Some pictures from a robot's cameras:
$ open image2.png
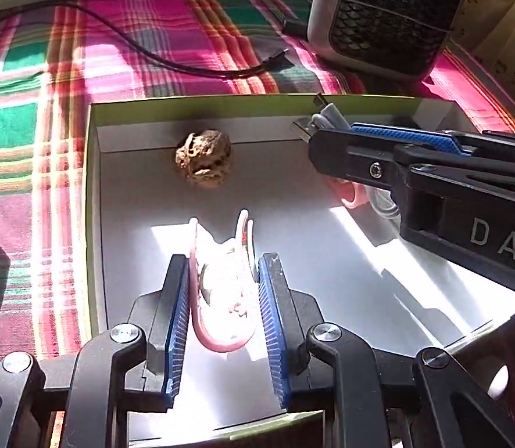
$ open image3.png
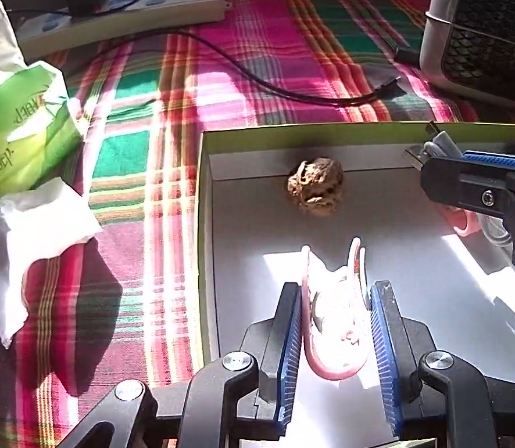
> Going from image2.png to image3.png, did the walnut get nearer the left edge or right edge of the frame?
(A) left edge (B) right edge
B
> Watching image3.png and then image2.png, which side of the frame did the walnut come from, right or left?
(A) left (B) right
B
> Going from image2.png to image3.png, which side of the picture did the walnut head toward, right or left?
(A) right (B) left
A
